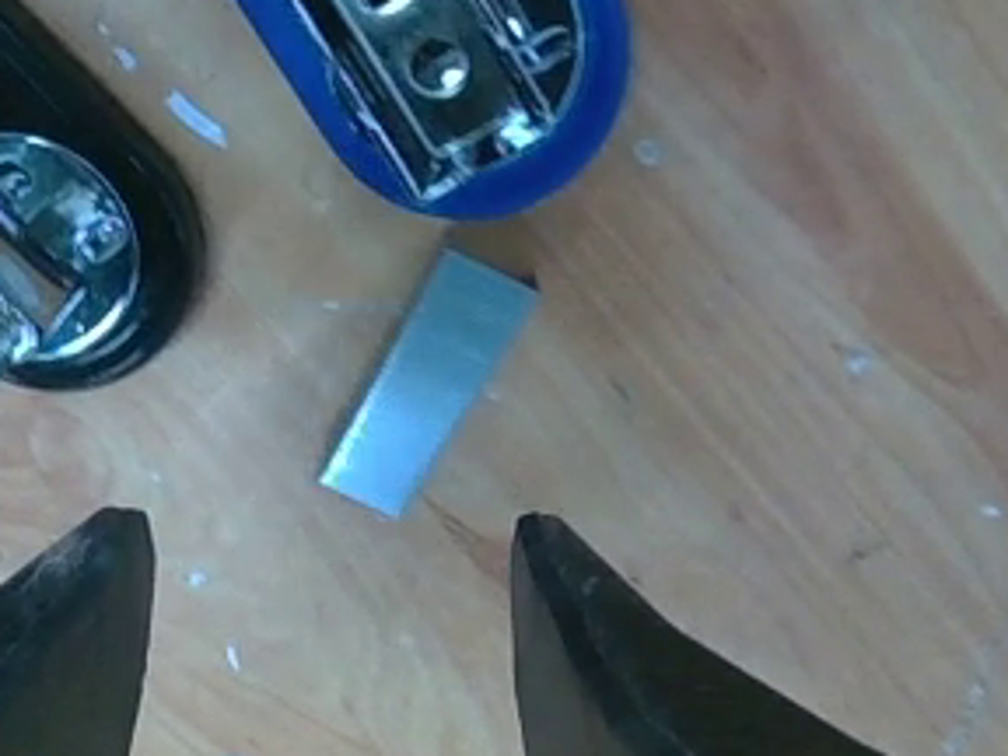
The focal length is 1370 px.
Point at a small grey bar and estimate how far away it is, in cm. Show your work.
Position in the image: (470, 313)
Edges: (382, 360), (468, 407)
Apparent size = sqrt((468 - 382)^2 + (407 - 360)^2) = 98 px
Real size ≈ 1.2 cm
Distance = focal length * real size / apparent size = 1370 * 1.2 / 98 = 16.8 cm
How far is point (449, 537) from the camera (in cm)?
18.8
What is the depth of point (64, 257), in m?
0.160
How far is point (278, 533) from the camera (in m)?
0.189
